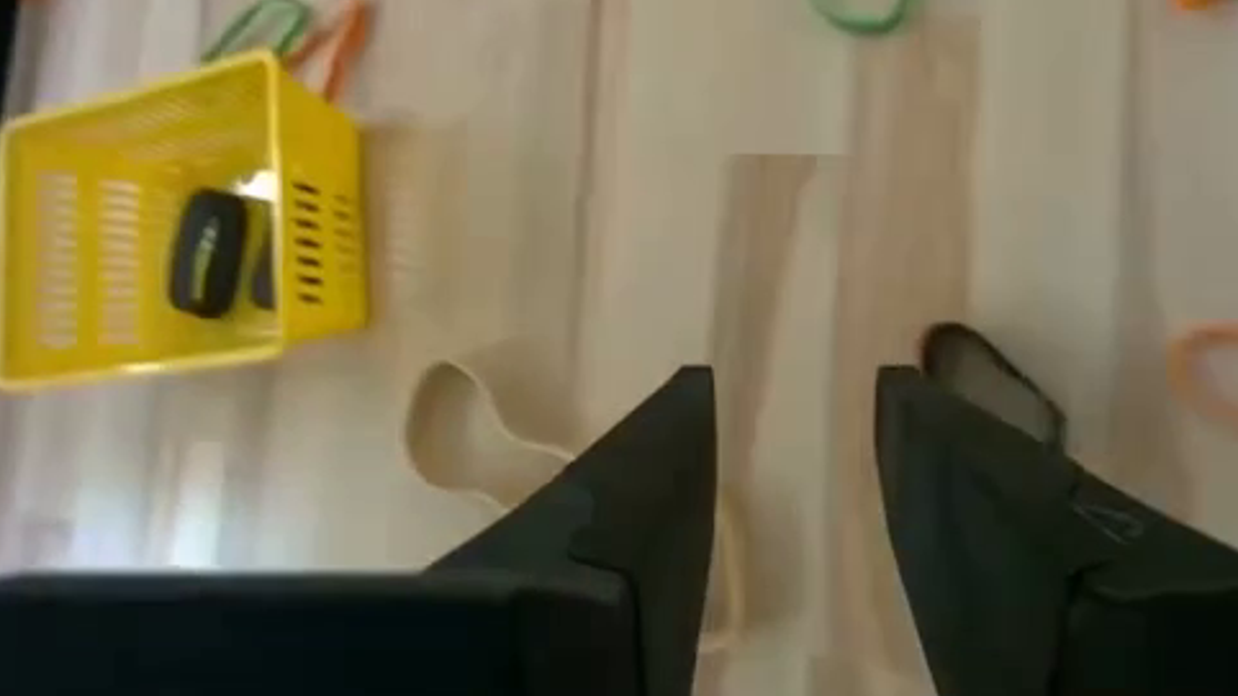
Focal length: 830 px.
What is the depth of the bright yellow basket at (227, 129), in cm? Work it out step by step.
Physical span ≈ 12.4 cm
Edges: (156, 82), (190, 368)
Span in pixels = √((190 − 156)² + (368 − 82)²) = 288 px
Distance from the camera = focal length × physical span ÷ span in pixels = 830 × 12.4 ÷ 288 = 35.7 cm
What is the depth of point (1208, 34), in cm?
25.5
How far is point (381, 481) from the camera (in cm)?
33.7
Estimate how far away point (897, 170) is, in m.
0.282
